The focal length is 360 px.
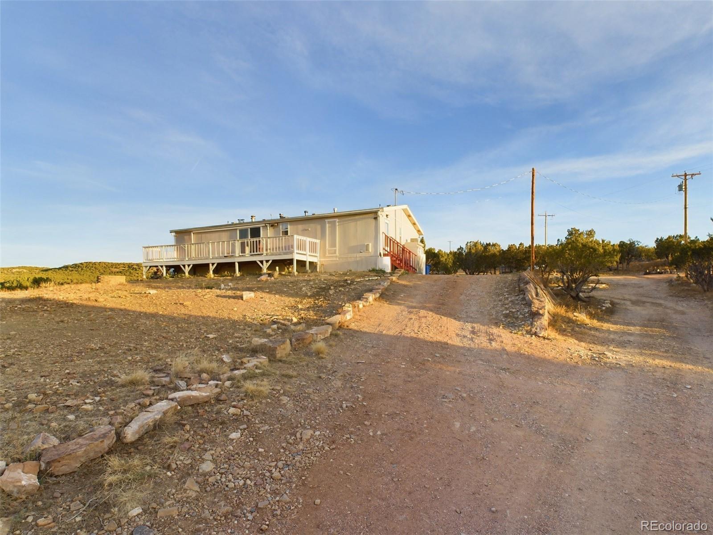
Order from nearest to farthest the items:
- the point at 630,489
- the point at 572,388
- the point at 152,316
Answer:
the point at 630,489 < the point at 572,388 < the point at 152,316

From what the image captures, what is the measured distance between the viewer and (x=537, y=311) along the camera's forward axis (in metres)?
9.82

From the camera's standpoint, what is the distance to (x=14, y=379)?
4.78 metres

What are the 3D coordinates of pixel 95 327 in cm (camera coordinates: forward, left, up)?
(791, 577, -133)

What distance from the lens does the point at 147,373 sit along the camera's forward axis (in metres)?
5.09

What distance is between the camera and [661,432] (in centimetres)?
429

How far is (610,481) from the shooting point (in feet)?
11.0

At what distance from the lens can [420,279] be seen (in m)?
16.7

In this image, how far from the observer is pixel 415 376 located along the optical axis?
599 cm

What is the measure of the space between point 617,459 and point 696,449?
997mm

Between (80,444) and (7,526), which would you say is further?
(80,444)

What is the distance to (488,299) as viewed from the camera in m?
12.3

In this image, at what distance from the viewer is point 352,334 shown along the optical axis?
8.37 m

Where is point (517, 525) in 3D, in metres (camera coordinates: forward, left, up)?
(2.82, -1.27, -2.03)

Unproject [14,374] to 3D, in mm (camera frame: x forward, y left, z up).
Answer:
(4938, 4718, -1480)

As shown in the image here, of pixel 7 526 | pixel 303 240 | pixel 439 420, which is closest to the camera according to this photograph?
pixel 7 526

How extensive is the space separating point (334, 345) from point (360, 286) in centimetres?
653

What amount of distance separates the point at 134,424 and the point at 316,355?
11.0 ft

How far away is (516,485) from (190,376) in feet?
14.1

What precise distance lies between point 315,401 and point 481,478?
2306 mm

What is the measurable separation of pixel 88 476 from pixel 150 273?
83.9 feet

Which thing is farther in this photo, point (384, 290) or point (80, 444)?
point (384, 290)

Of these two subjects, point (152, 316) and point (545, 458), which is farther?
point (152, 316)
